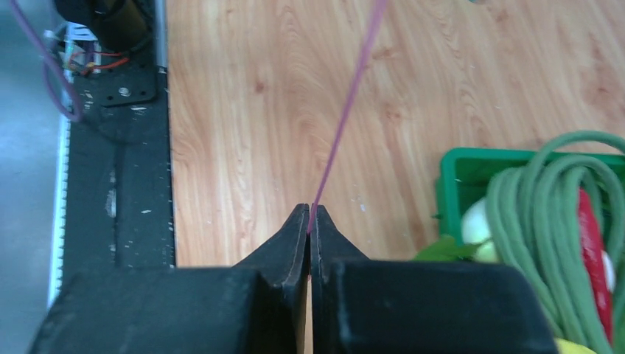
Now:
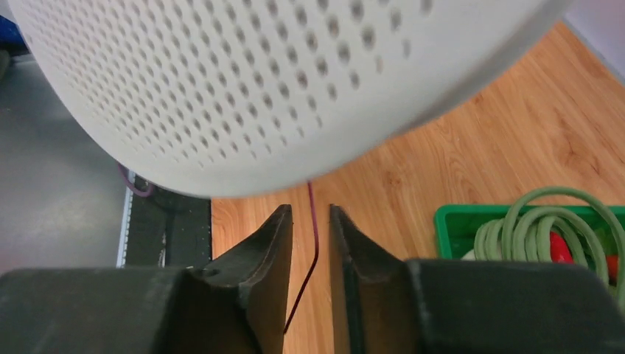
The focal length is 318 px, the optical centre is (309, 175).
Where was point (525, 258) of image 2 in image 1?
[547, 216]
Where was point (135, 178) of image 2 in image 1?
[72, 99]
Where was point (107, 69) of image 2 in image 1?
out of view
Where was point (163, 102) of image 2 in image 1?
out of view
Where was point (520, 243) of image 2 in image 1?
[543, 199]
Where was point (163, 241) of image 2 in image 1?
[112, 180]
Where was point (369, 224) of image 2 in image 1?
[361, 165]
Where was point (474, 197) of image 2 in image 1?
[484, 137]
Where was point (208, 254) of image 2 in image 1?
[168, 196]
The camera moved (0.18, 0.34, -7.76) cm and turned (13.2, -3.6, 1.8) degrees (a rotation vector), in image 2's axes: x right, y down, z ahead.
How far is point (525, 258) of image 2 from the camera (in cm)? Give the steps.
Match in image 1: (547, 216)
Lens distortion: small
Without the rotation = (547, 216) rotated by (-13.2, 3.6, -1.8) degrees = (598, 290)
Shift in x = 598 - 525 = 73 px
Pixels from centre = 598 - 309 = 289 px
Depth = (focal length * move right - pixels from centre * move ahead) / shift = (318 * 0.18 - 289 * (-7.76)) / 73 = (57.24 - (-2242.64)) / 73 = 2299.88 / 73 = 31.5 cm
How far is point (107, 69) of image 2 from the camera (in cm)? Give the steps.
Match in image 1: out of view, so can't triangulate
Estimated depth ≈ 8.6 cm
